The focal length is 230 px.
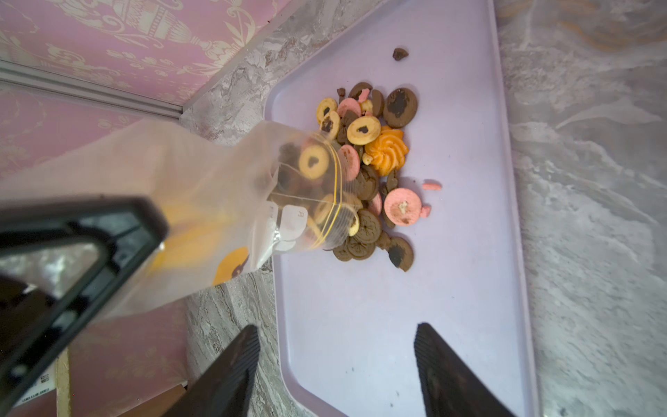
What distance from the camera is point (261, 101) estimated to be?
0.36 m

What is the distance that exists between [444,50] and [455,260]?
5.95 inches

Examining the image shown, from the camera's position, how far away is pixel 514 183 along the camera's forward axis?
0.15 m

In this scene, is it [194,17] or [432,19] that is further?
[194,17]

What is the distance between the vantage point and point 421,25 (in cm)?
19.2

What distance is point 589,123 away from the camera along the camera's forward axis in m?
0.13

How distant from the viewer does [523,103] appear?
0.501ft

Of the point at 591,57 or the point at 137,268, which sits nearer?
the point at 137,268

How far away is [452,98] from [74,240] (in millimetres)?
215

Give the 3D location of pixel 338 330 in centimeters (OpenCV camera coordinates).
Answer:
(0.5, 13.1, 26.0)

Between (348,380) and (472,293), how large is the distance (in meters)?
0.16

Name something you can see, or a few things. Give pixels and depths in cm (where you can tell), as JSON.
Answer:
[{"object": "lilac tray", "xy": [433, 307], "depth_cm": 19.1}, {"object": "clear ziploc bag", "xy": [216, 188]}]

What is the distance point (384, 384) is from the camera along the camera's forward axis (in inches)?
8.75

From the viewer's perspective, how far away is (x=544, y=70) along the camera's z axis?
146mm

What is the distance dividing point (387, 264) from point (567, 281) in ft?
0.39

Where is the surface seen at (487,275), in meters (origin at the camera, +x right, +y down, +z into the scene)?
(0.108, 0.047, 0.165)

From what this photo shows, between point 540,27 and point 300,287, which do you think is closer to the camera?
point 540,27

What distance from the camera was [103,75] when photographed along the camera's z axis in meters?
0.50
